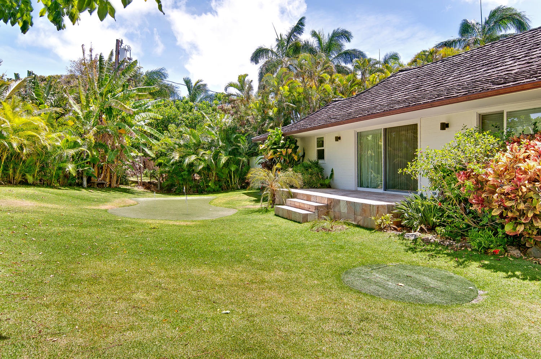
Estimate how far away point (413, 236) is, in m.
6.164
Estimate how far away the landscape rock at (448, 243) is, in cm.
567.4
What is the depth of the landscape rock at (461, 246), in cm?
552.3
